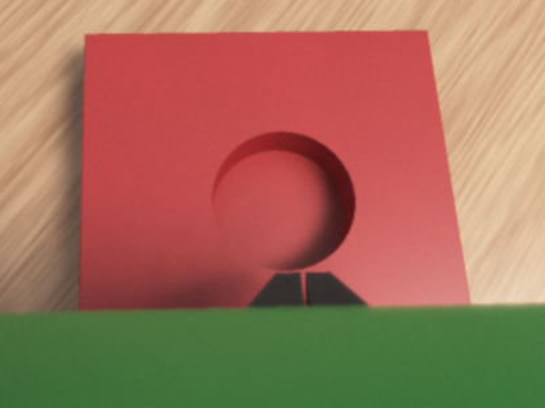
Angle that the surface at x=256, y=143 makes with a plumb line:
1 degree
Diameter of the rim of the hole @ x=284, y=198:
4cm
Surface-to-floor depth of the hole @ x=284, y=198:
2cm
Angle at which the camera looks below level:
74 degrees
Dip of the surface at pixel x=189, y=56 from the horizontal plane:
0 degrees
